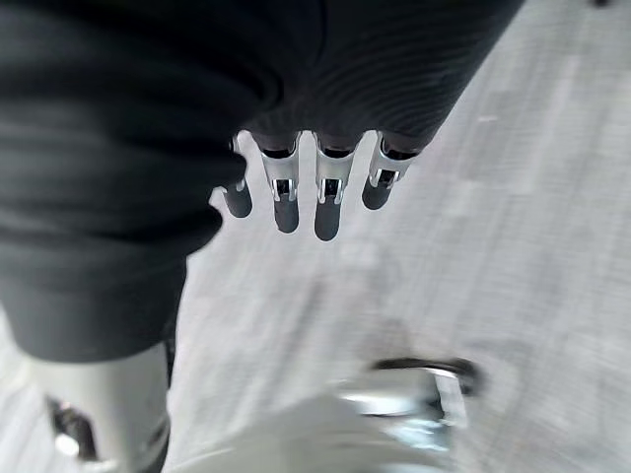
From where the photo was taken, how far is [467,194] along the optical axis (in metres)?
0.55

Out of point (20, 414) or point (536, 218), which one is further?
point (20, 414)

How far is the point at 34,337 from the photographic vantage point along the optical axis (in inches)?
1.77

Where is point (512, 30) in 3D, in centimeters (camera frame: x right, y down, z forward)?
(39.9, -42.6, 57.4)

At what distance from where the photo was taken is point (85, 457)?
0.06 metres

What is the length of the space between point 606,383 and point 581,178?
32.9 centimetres

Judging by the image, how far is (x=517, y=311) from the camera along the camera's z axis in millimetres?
498

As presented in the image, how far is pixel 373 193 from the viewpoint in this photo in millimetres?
176

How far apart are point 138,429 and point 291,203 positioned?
0.12 metres

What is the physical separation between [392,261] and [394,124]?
20.27 inches

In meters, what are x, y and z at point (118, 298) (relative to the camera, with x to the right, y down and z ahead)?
(-0.030, 0.008, 0.048)

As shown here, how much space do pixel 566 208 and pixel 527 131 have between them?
0.503 ft

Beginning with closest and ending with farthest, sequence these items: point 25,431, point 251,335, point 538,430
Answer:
1. point 538,430
2. point 251,335
3. point 25,431

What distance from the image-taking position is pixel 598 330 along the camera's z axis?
460 mm

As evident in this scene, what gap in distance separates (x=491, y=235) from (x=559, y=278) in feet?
0.40

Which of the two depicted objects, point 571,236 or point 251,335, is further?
point 251,335

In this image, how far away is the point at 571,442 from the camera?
1.467 feet

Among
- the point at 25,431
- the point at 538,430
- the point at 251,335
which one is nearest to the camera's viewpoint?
the point at 538,430

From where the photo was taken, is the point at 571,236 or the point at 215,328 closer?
the point at 571,236

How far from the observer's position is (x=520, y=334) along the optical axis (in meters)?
0.49

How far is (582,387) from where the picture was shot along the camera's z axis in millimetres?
455

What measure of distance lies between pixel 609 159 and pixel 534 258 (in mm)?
209

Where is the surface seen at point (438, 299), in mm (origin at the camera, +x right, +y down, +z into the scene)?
(236, 91, 538)
